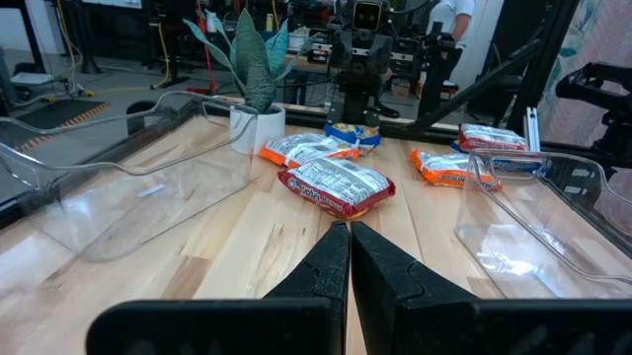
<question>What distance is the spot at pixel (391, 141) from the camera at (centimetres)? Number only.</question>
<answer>76.6</answer>
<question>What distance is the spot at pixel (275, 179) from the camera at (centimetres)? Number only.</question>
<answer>53.1</answer>
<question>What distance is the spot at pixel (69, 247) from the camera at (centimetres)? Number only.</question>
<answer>32.9</answer>
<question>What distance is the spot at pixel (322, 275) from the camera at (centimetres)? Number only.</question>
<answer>6.7</answer>
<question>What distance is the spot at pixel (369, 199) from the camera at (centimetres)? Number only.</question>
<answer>43.3</answer>
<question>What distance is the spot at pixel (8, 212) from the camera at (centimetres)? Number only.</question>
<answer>34.8</answer>
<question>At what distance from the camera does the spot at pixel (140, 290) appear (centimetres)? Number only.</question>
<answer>29.2</answer>
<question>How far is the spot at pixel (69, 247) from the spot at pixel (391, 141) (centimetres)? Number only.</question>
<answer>63.7</answer>
